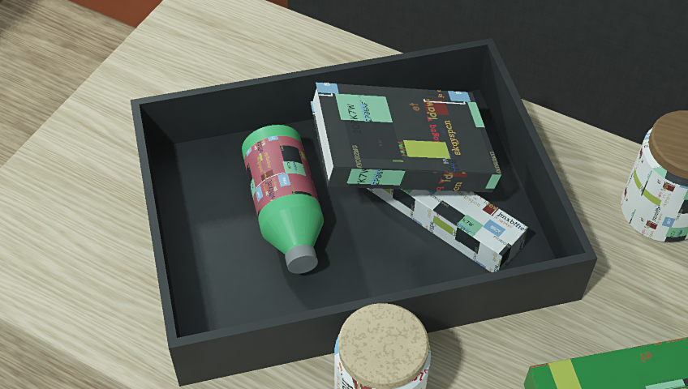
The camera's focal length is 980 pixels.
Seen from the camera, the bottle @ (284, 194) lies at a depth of 96 centimetres.
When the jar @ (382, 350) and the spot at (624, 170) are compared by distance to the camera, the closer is the jar @ (382, 350).
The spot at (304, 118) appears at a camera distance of 110 centimetres.
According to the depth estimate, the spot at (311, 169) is 106 centimetres from the camera.
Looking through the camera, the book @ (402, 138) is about 96 centimetres away.
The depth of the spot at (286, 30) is 120 centimetres.
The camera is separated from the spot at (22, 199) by 104 centimetres.
